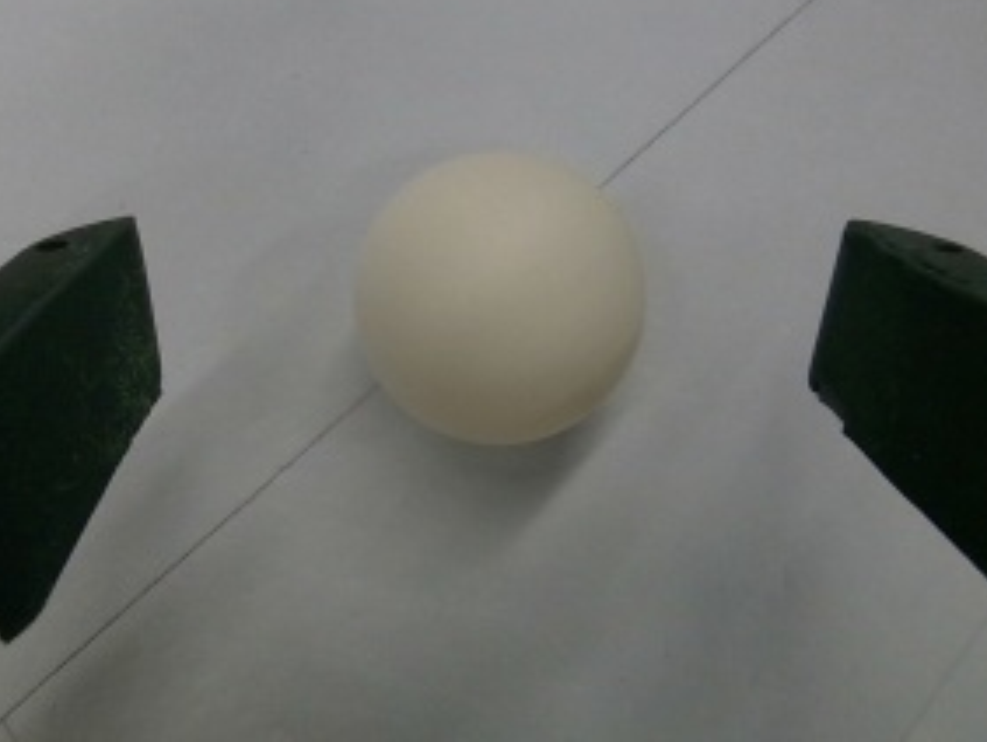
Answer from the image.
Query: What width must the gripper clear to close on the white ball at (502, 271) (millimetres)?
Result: 36 mm.
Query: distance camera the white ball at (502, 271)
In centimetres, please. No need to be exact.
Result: 9 cm.
